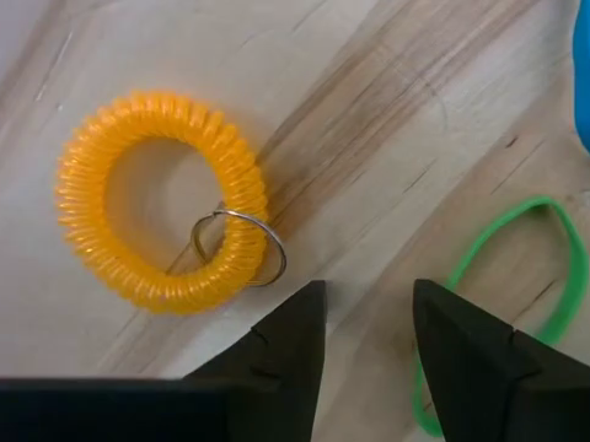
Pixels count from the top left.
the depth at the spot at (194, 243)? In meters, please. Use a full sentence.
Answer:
In this image, the depth of the spot at (194, 243) is roughly 0.105 m.
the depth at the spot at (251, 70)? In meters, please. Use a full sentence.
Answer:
In this image, the depth of the spot at (251, 70) is roughly 0.096 m.
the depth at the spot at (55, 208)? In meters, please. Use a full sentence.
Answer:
In this image, the depth of the spot at (55, 208) is roughly 0.109 m.
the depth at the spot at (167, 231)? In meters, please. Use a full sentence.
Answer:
In this image, the depth of the spot at (167, 231) is roughly 0.106 m.
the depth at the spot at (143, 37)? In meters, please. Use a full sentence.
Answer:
In this image, the depth of the spot at (143, 37) is roughly 0.096 m.
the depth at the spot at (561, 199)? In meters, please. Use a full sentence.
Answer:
In this image, the depth of the spot at (561, 199) is roughly 0.098 m.
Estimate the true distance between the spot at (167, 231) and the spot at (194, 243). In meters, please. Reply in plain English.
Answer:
Straight-line distance, the spot at (167, 231) to the spot at (194, 243): 0.008 m.
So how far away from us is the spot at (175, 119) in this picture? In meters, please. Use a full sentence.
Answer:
The distance between the lens and the spot at (175, 119) is 0.093 m.
